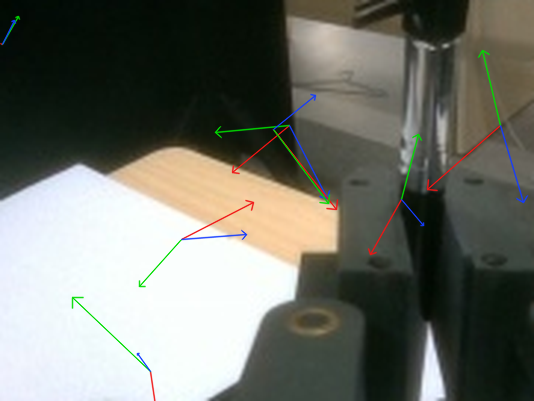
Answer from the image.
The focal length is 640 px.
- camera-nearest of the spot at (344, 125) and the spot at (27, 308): The spot at (27, 308)
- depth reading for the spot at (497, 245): 7.7 centimeters
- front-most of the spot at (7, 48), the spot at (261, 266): The spot at (261, 266)
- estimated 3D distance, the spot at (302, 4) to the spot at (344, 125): 41.1 centimeters
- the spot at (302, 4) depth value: 198.1 centimeters
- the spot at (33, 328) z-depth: 41.9 centimeters
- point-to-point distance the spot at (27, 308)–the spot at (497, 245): 40.8 centimeters
